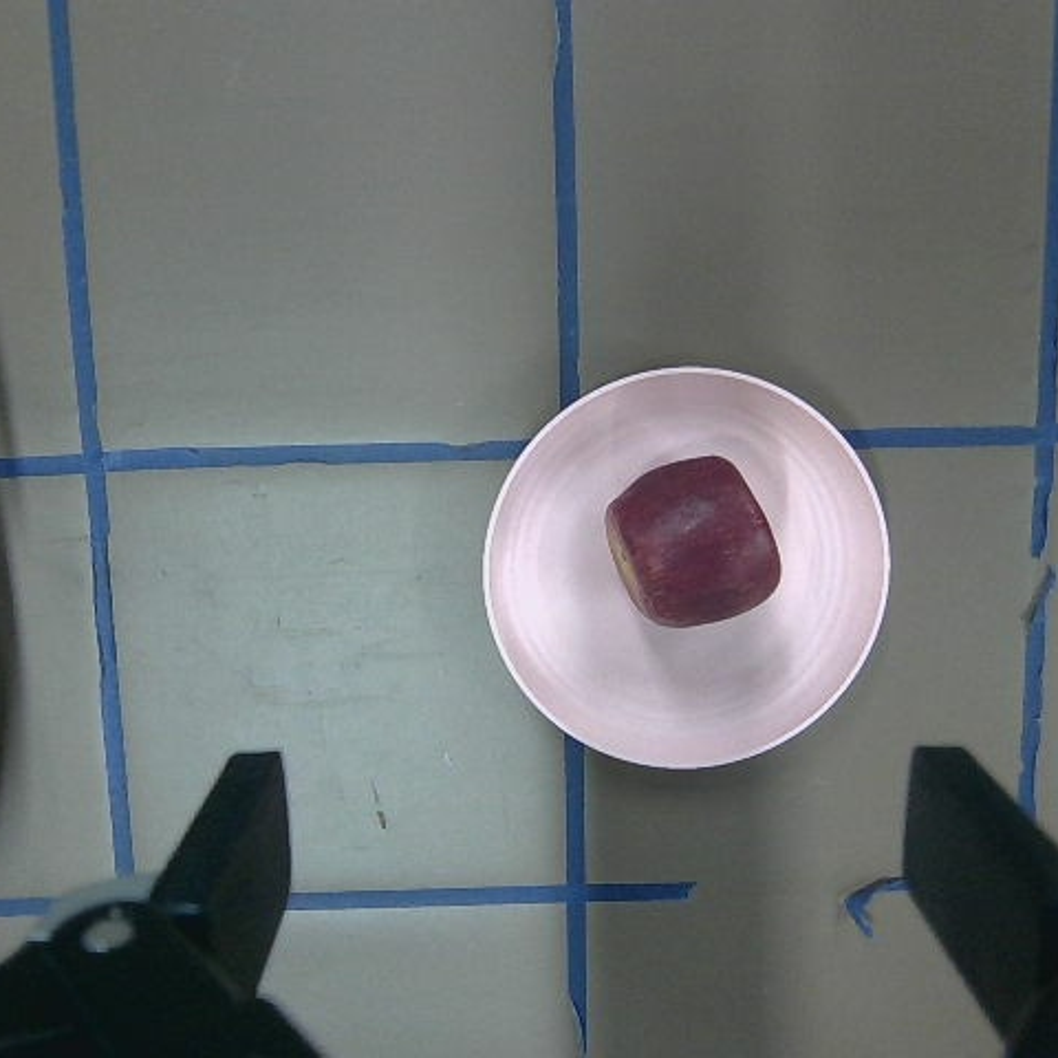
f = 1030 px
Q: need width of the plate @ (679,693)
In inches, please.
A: 7.7 inches
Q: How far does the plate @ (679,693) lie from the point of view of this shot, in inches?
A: 20.7 inches
